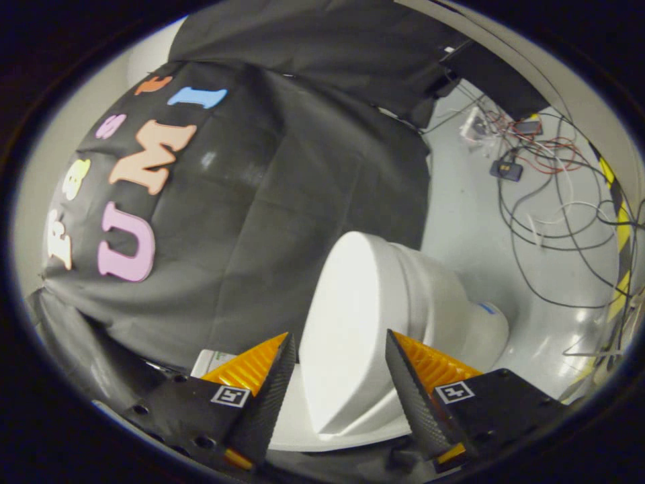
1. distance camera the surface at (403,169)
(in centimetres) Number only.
91.5
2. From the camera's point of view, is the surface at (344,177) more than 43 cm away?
Yes
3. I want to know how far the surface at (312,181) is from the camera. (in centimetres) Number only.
79.6
